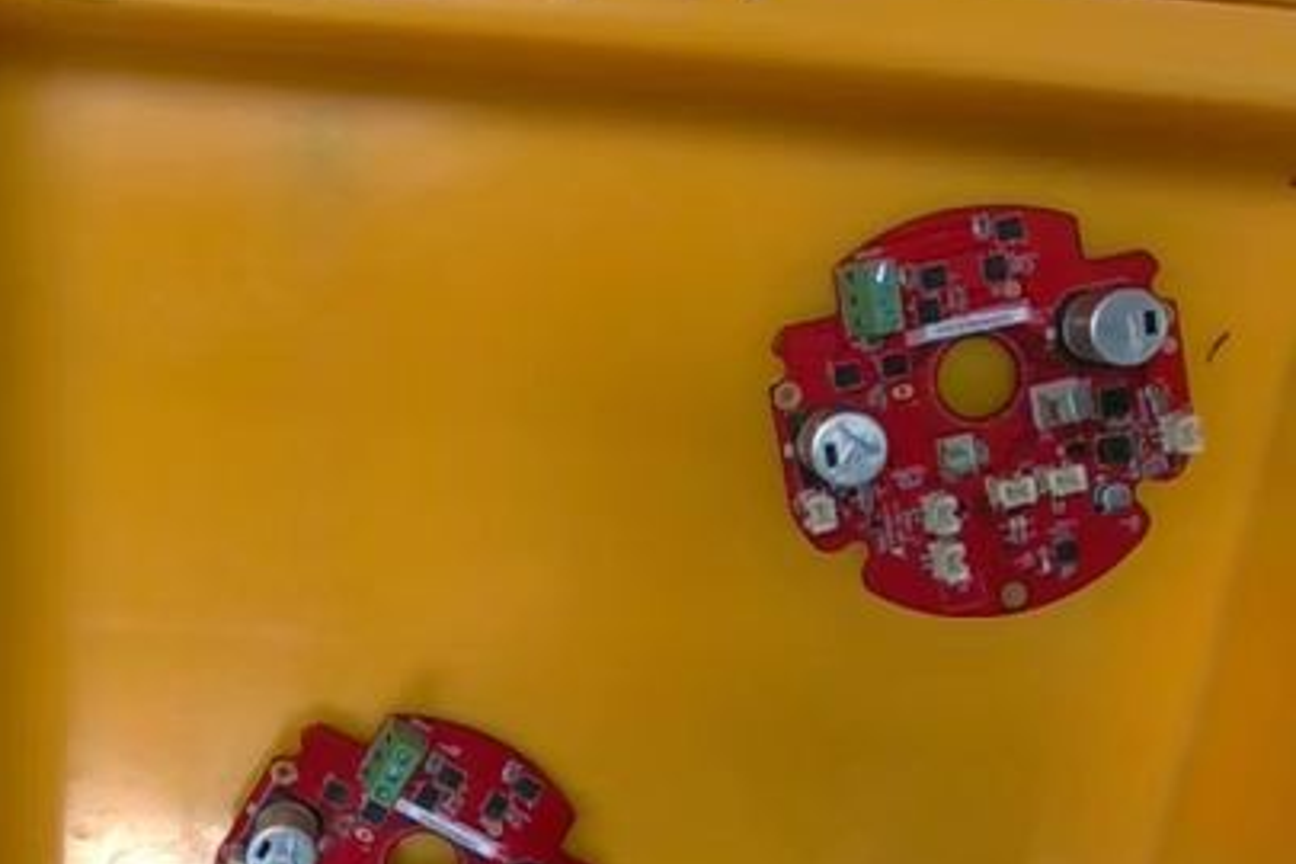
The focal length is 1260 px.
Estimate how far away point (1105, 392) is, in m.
0.276
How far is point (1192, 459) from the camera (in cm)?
28.9
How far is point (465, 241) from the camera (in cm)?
27.4
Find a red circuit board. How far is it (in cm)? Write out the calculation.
Location: (1022, 504)
Edges: (783, 451), (1185, 370)
Size in the image = √((1185 − 783)² + (451 − 370)²) = 410 px
True size ≈ 9.1 cm
Distance = focal length × true size / size in the image = 1260 × 9.1 / 410 = 28.0 cm
